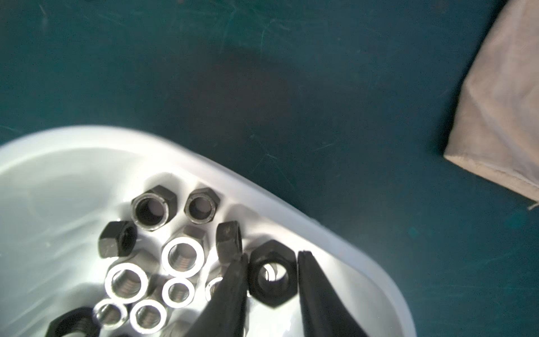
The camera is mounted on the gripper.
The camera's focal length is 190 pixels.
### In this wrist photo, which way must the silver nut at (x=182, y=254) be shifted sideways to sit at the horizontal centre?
Right.

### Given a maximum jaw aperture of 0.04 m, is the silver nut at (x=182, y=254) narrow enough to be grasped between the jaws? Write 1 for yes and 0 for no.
1

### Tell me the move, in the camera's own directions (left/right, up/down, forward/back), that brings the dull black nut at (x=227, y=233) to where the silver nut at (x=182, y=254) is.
Left: 0.031 m, down: 0.016 m, forward: 0.012 m.

